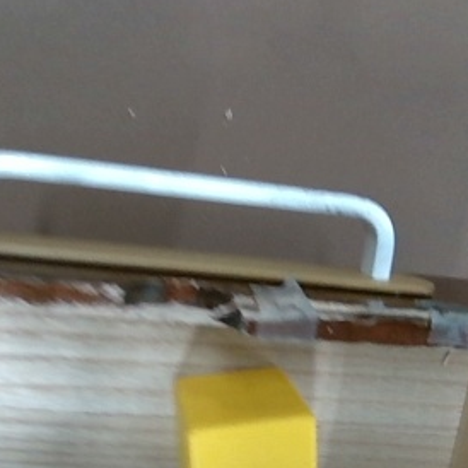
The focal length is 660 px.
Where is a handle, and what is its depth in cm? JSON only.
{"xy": [173, 183], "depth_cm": 23.6}
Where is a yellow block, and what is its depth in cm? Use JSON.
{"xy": [250, 455], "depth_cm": 24.3}
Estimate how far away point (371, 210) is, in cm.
24.9
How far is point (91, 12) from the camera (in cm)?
35.4
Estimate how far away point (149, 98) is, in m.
0.371
